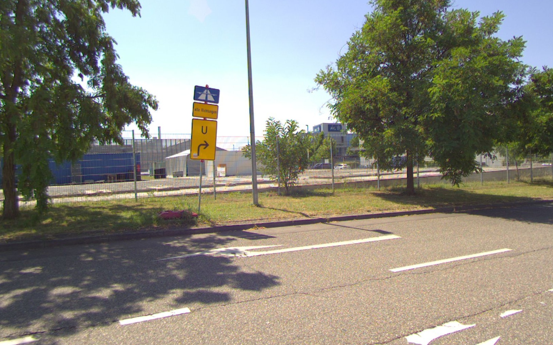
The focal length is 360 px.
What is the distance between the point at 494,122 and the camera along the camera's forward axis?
11.2 meters

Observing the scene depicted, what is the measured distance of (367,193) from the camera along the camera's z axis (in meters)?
13.4

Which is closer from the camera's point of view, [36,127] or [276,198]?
[36,127]

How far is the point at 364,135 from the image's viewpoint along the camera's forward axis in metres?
14.9

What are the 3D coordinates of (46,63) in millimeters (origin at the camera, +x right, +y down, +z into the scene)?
(-6076, -2777, 9148)

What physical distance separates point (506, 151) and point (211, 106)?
1988cm

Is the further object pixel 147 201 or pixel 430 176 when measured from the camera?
pixel 430 176

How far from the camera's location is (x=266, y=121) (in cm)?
1448

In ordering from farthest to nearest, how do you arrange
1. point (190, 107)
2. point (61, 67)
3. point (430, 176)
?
1. point (430, 176)
2. point (61, 67)
3. point (190, 107)

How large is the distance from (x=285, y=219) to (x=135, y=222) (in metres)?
3.31

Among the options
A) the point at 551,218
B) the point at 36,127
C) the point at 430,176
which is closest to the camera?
the point at 36,127

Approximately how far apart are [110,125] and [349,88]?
26.5ft

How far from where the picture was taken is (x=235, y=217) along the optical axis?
826 centimetres

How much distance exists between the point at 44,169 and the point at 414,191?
40.9 feet

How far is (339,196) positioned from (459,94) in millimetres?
4754

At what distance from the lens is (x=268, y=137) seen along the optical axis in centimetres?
1344

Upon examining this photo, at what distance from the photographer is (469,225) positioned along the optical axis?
8.56 meters

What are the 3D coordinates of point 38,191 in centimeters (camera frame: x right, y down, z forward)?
(-507, 39, 743)

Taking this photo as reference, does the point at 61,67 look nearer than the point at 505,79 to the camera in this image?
Yes

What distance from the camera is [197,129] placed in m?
7.98

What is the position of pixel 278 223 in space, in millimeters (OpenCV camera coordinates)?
(33, 1132, 8279)

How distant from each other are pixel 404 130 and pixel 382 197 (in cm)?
228

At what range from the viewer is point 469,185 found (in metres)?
17.6
